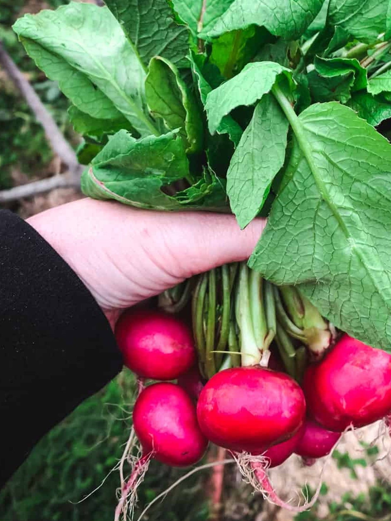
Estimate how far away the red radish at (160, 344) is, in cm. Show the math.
Edges: (117, 343), (193, 343)
True size ≈ 3.2 cm
Apparent size = 193 - 117 = 76 px
Focal length ≈ 660 px
Depth = focal length * true size / apparent size = 660 * 3.2 / 76 = 27.8 cm
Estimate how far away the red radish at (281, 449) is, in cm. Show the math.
Edges: (263, 456), (304, 428)
True size ≈ 2.1 cm
Apparent size = sqrt((304 - 263)^2 + (456 - 428)^2) = 50 px
Depth = focal length * true size / apparent size = 660 * 2.1 / 50 = 27.7 cm
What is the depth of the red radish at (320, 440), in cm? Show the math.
Edges: (301, 430), (336, 444)
True size ≈ 1.7 cm
Apparent size = sqrt((336 - 301)^2 + (444 - 430)^2) = 38 px
Depth = focal length * true size / apparent size = 660 * 1.7 / 38 = 29.5 cm
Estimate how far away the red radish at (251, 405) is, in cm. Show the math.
Edges: (196, 410), (306, 410)
True size ≈ 4.1 cm
Apparent size = 306 - 196 = 110 px
Depth = focal length * true size / apparent size = 660 * 4.1 / 110 = 24.6 cm
